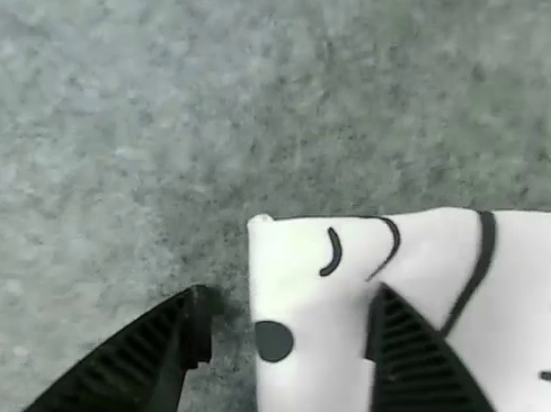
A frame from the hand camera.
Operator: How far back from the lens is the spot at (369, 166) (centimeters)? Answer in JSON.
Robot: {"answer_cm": 12.1}
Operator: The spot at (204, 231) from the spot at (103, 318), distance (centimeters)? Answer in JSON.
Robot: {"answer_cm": 3.1}
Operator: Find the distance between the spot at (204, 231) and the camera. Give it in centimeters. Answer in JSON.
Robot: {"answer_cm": 11.7}
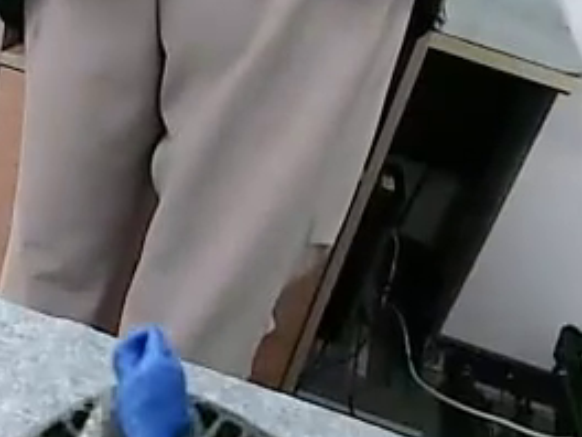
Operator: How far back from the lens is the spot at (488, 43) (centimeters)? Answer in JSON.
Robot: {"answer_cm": 134.7}
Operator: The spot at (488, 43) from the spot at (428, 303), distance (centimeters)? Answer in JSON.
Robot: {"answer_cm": 52.1}
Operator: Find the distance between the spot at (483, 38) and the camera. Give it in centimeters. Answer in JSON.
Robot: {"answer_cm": 136.1}
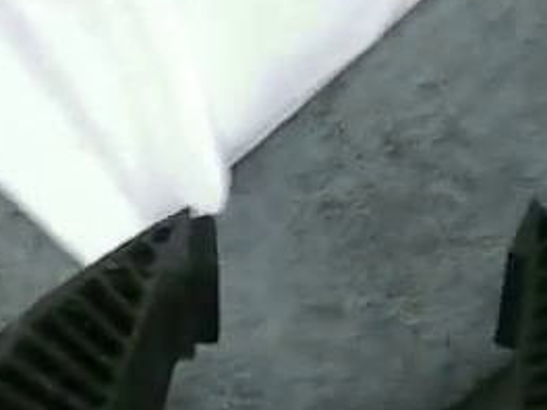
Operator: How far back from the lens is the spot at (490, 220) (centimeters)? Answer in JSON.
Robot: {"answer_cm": 20.5}
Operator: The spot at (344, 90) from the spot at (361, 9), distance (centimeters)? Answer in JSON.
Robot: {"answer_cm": 1.7}
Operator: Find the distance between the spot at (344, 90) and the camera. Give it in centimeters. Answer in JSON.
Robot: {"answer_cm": 18.6}
